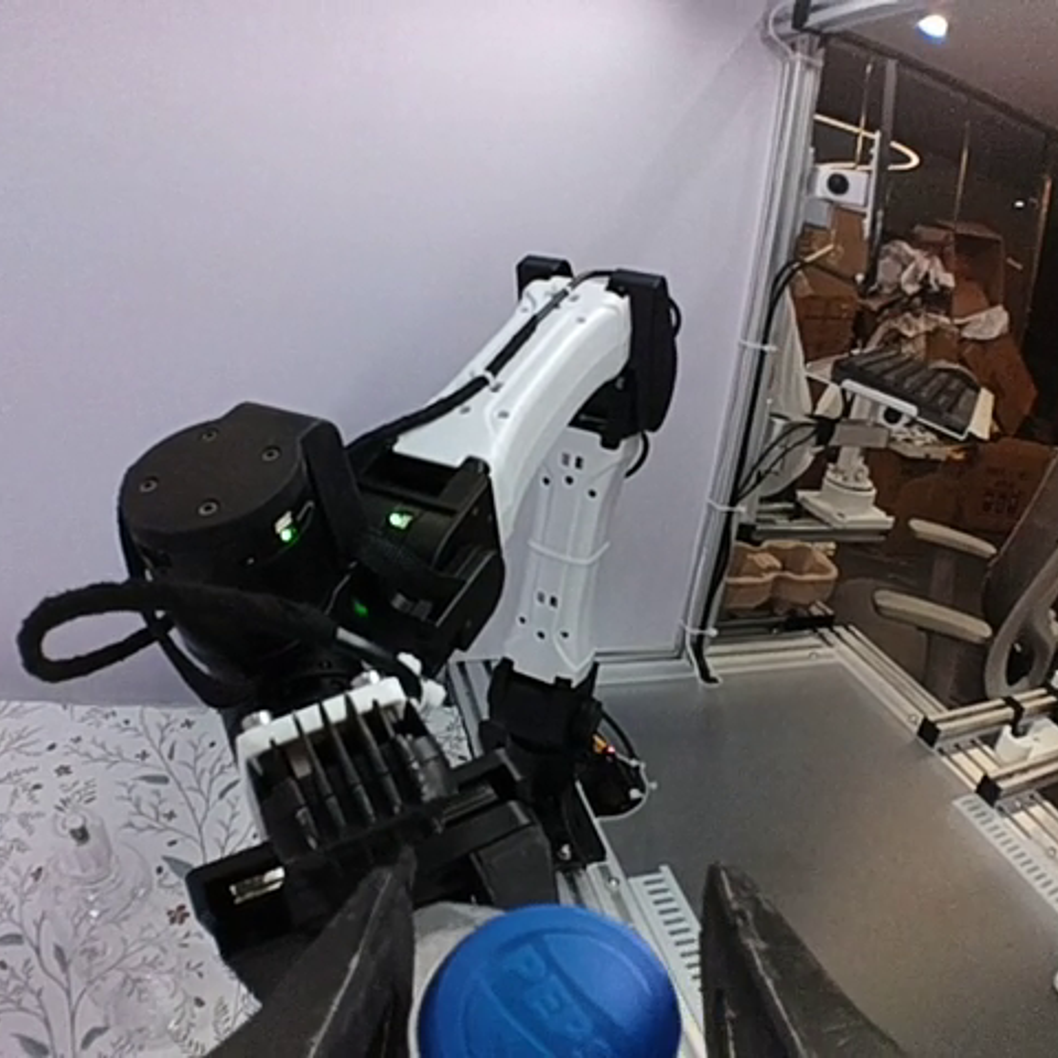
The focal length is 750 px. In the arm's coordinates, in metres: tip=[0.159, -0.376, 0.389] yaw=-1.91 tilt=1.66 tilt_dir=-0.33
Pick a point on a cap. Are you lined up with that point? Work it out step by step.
Cap: at (549, 990)
Going straight down, the gripper lands: below the picture
Error right in the picture ~ -0.001 m
Error up in the picture ~ -0.021 m (as if seen from straight overhead; perspective puts the point's pixel above the landing spot)
Picture right, in the arm's axes = (cos(yaw), sin(yaw)) = (cos(-1.91), sin(-1.91)) = (-0.333, -0.943)
Picture up, in the arm's axes = (-sin(yaw), cos(yaw)) = (0.943, -0.333)
Move = error right * picture right + error up * picture up = -0.001 * (-0.333, -0.943) + (-0.021) * (0.943, -0.333) = (-0.019, 0.008) m
Goal = tip + move = (0.159, -0.376) + (-0.019, 0.008) = (0.140, -0.368) m
Distance to move = sqrt((-0.019)**2 + 0.008**2) = 0.021 m
Lined up (within 0.02 m)? 0.021 >= 0.02, so no
